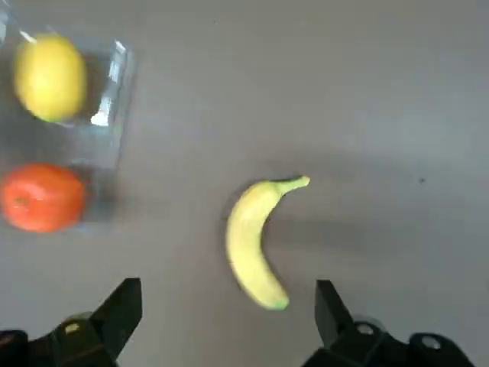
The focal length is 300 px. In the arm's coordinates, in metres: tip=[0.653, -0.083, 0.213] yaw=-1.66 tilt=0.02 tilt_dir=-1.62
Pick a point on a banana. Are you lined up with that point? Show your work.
Banana: pixel (258, 200)
Spot straight below the gripper: (237, 210)
Gap right in the image ≈ 0.024 m
Gap up in the image ≈ 0.012 m
Image right, in the arm's axes = (cos(yaw), sin(yaw)) = (cos(-1.66), sin(-1.66)) = (-0.089, -0.996)
Image up, in the arm's axes = (-sin(yaw), cos(yaw)) = (0.996, -0.089)
Move = gap right * image right + gap up * image up = 0.024 * (-0.089, -0.996) + 0.012 * (0.996, -0.089) = (0.010, -0.025) m
New position = tip + move = (0.653, -0.083) + (0.010, -0.025) = (0.663, -0.108) m
Length of the move = sqrt(0.010^2 + (-0.025)^2) = 0.027 m
Lined up (within 0.02 m)? 0.027 >= 0.02, so no
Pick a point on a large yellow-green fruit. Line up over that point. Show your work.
Large yellow-green fruit: pixel (50, 78)
Spot straight below the gripper: (237, 210)
Gap right in the image ≈ -0.175 m
Gap up in the image ≈ 0.138 m
Image right, in the arm's axes = (cos(yaw), sin(yaw)) = (cos(-1.66), sin(-1.66)) = (-0.089, -0.996)
Image up, in the arm's axes = (-sin(yaw), cos(yaw)) = (0.996, -0.089)
Move = gap right * image right + gap up * image up = -0.175 * (-0.089, -0.996) + 0.138 * (0.996, -0.089) = (0.153, 0.162) m
New position = tip + move = (0.653, -0.083) + (0.153, 0.162) = (0.806, 0.079) m
Length of the move = sqrt(0.153^2 + 0.162^2) = 0.223 m
Lined up already (within 0.02 m)? 0.223 >= 0.02, so no
